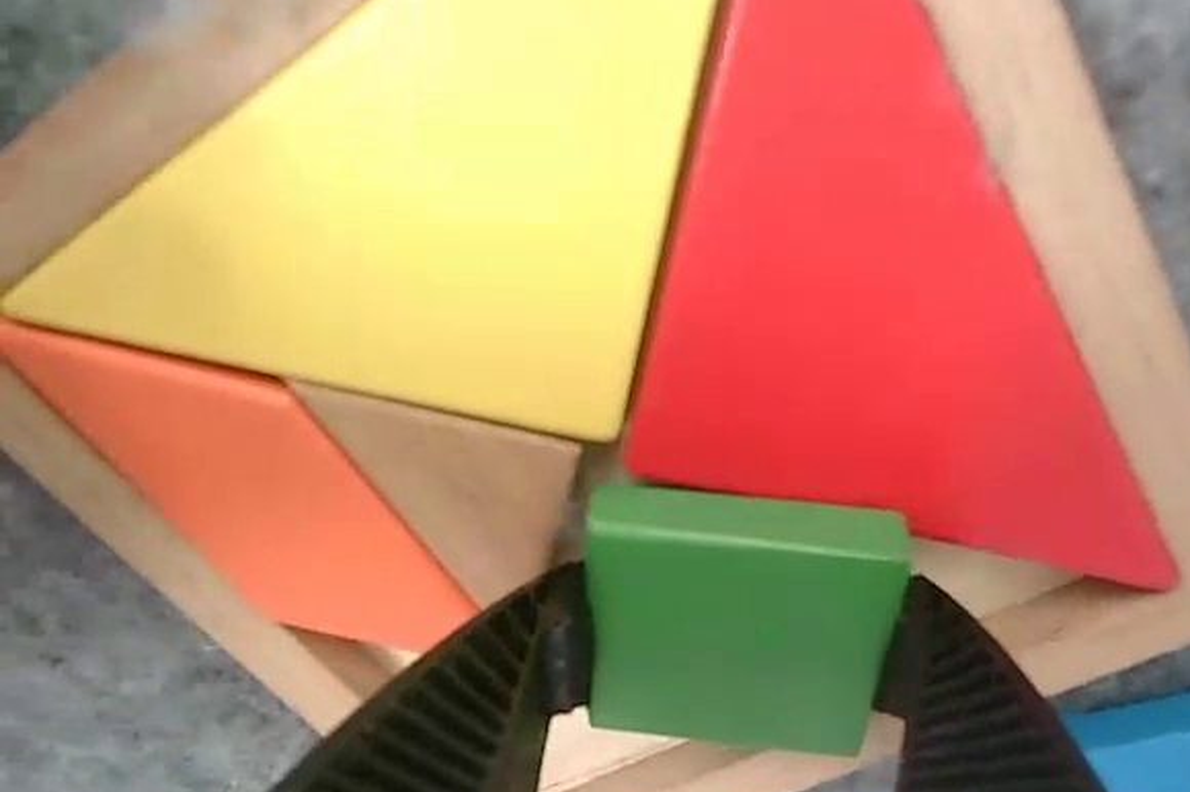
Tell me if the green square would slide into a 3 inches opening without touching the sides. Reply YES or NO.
YES
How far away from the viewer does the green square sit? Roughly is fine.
I'd say 4 inches.
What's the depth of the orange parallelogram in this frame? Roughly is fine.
The orange parallelogram sits about 5 inches away.
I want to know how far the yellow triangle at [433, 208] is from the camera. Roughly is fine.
The yellow triangle at [433, 208] sits about 4 inches away.
